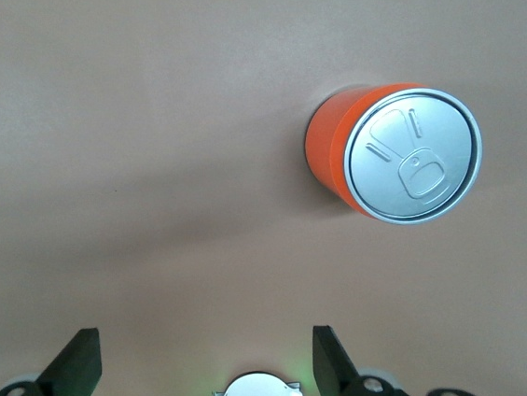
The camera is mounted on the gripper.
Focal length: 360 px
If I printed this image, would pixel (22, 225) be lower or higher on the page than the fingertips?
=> In the image, pixel (22, 225) appears higher than the fingertips.
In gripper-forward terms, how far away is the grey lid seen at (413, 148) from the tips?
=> Approx. 27.1 cm.
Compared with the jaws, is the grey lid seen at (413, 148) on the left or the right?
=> Pretty sure it's right.
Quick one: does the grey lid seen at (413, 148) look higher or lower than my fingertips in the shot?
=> The grey lid seen at (413, 148) is higher in the shot.
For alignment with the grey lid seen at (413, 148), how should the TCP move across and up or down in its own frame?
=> Move the gripper 23.0 cm right and 9.1 cm up.
